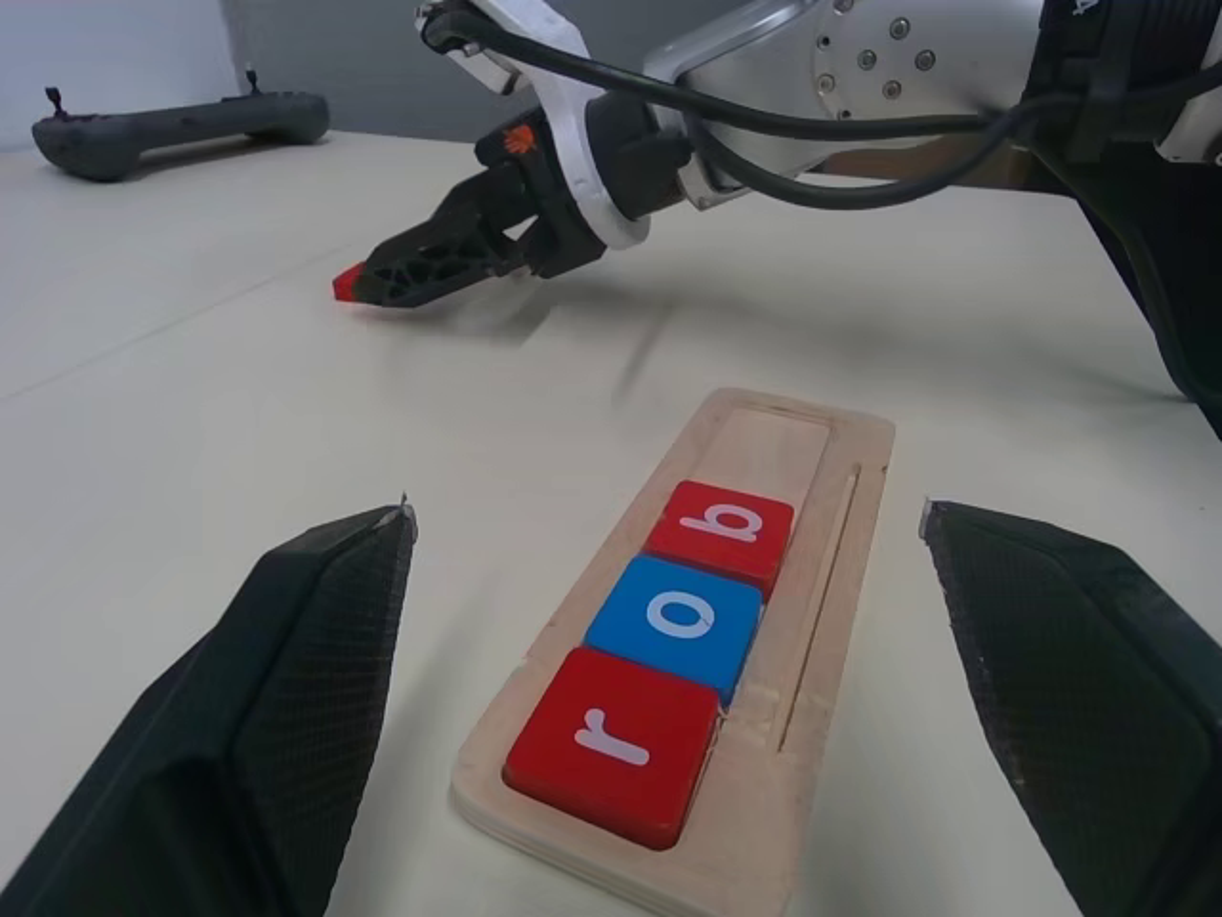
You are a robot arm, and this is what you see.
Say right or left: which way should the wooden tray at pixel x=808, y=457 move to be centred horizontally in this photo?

left

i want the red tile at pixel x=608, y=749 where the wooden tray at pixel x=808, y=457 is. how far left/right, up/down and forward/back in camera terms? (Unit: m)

right: 0.063, up: 0.054, forward: 0.102

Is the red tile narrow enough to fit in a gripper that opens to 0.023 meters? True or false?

false

